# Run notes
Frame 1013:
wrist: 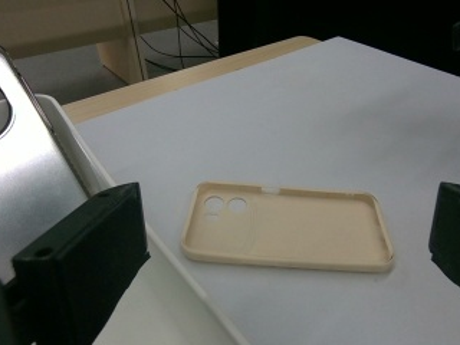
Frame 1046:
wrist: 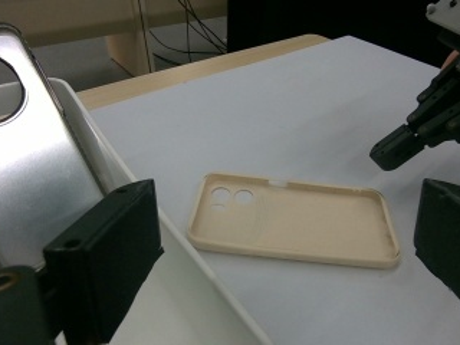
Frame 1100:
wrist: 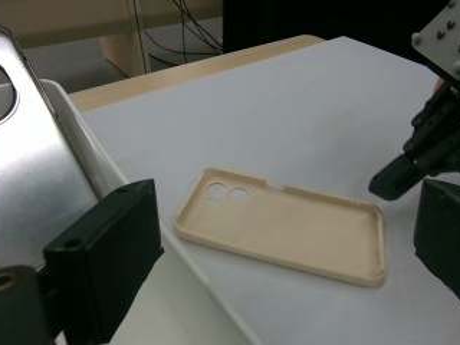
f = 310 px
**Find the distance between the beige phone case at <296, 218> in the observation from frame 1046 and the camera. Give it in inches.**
10.6

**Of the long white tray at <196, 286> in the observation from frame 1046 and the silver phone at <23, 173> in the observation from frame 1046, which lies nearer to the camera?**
long white tray

